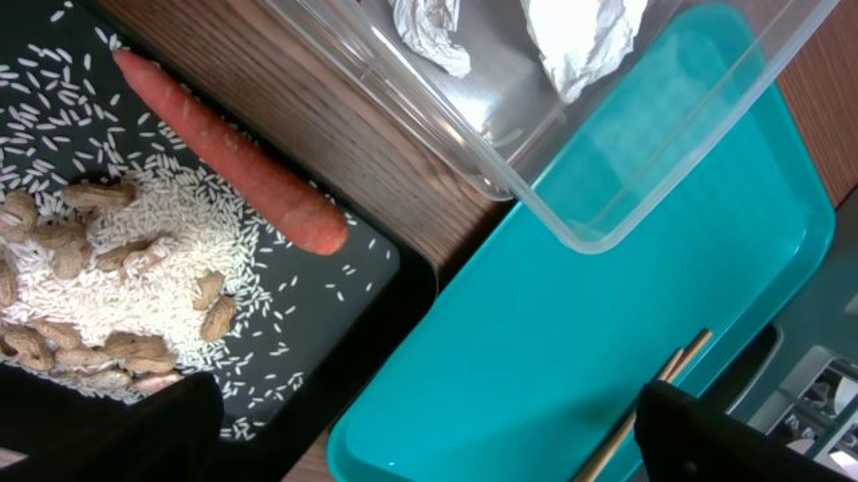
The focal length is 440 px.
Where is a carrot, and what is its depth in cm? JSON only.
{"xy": [278, 193], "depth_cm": 21.1}
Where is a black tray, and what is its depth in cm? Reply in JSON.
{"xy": [58, 414], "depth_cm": 22.8}
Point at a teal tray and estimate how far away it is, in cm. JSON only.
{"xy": [492, 403], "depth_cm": 34.1}
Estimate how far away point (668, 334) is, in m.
0.383
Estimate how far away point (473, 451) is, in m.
0.353
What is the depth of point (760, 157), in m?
0.347
